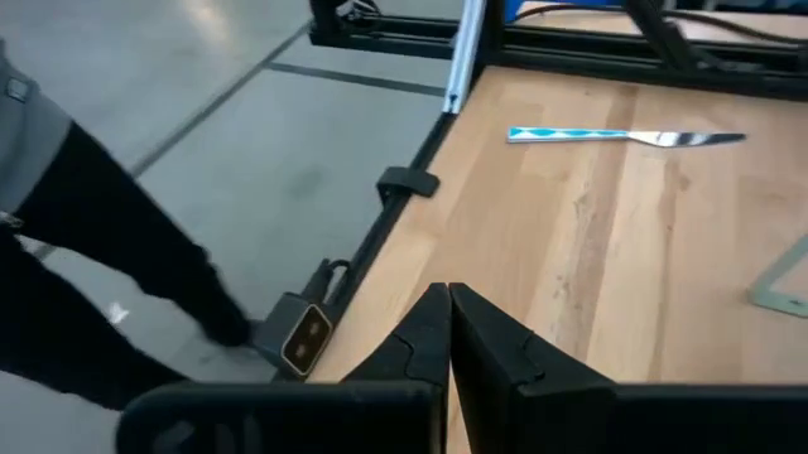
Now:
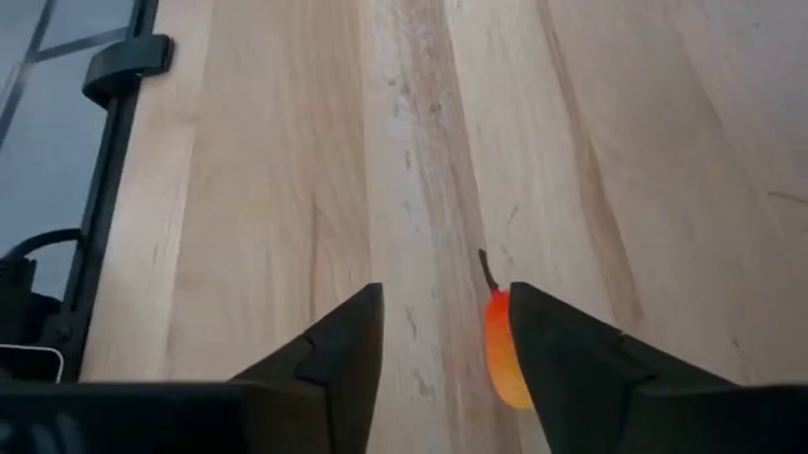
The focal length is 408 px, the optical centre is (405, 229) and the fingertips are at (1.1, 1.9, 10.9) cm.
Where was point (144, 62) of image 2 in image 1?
[419, 188]
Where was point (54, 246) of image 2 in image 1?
[339, 267]
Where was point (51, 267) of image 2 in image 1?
[334, 278]
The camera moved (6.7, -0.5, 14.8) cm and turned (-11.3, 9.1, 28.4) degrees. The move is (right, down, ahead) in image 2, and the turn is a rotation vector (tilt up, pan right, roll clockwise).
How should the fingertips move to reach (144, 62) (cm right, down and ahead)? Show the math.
Match in image 1: (419, 188)
Lens distortion: small
Without the rotation = (419, 188) rotated by (11.3, -9.1, -28.4) degrees = (313, 121)
Disparity in x = 313 - 144 = 169 px
Pixels from centre = 313 - 405 = -92 px
Depth = (focal length * move right - pixels from centre * move ahead) / disparity = (408 * 6.7 - (-92) * 14.8) / 169 = (2733.6 - (-1361.6)) / 169 = 4095.2 / 169 = 24.2 cm
Right of the camera ~ -15.7 cm
Down from the camera ~ -10.1 cm
Offset = (right, down, depth) - fingertips = (-15.7, -10.1, 24.2) - (1.1, 1.9, 10.9) = (-16.8, -12.0, 13.3) cm
Between the fingers? no
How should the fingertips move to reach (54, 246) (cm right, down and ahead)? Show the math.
Match in image 1: (339, 267)
Lens distortion: small
Without the rotation = (339, 267) rotated by (11.3, -9.1, -28.4) degrees = (281, 233)
Disparity in x = 281 - 54 = 227 px
Pixels from centre = 281 - 405 = -124 px
Depth = (focal length * move right - pixels from centre * move ahead) / disparity = (408 * 6.7 - (-124) * 14.8) / 227 = (2733.6 - (-1835.2)) / 227 = 4568.8 / 227 = 20.1 cm
Right of the camera ~ -17.5 cm
Down from the camera ~ 0.9 cm
Offset = (right, down, depth) - fingertips = (-17.5, 0.9, 20.1) - (1.1, 1.9, 10.9) = (-18.6, -1.0, 9.2) cm
Between the fingers? no
